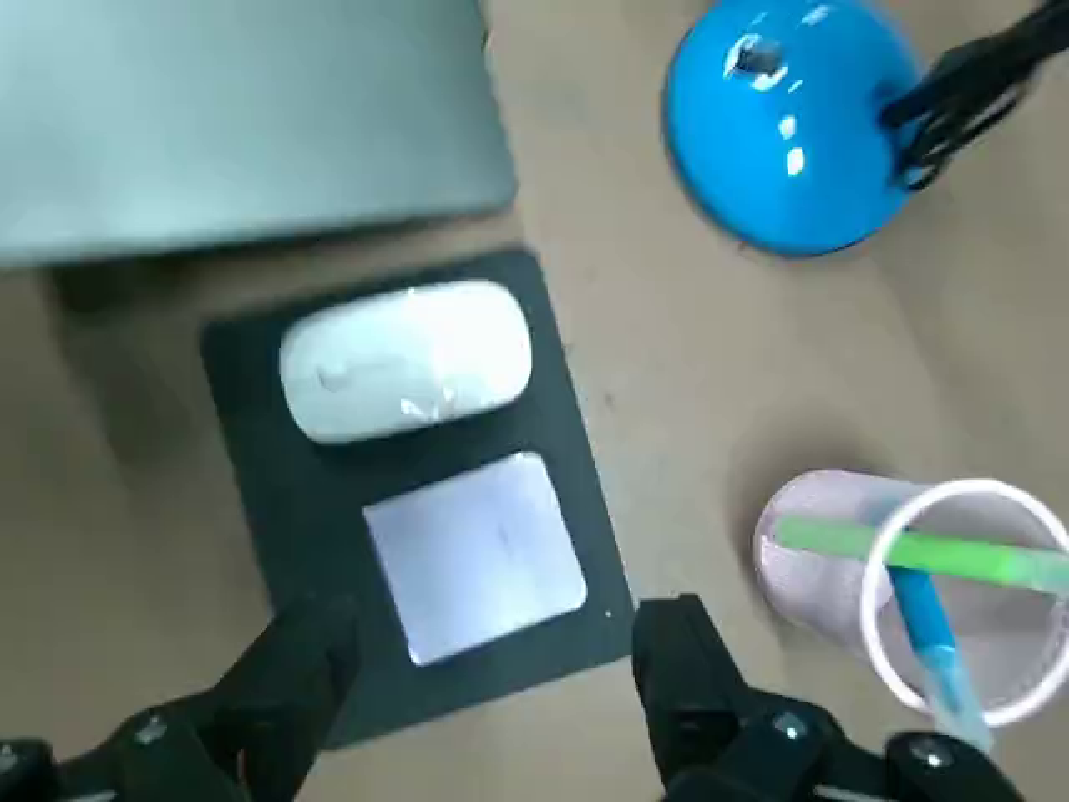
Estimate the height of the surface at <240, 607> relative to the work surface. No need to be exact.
Its height is 0 inches.

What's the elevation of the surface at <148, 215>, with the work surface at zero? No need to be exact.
It's 3 inches up.

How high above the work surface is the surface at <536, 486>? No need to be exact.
It's 0 inches up.

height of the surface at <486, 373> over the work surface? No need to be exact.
Its height is 1 inch.

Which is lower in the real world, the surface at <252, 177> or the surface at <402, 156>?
It's the surface at <402, 156>.

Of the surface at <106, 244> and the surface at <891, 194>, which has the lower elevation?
The surface at <891, 194> is lower.

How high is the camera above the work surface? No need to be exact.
The camera is at 12 inches.

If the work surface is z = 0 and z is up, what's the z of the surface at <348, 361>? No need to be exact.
Its height is 1 inch.

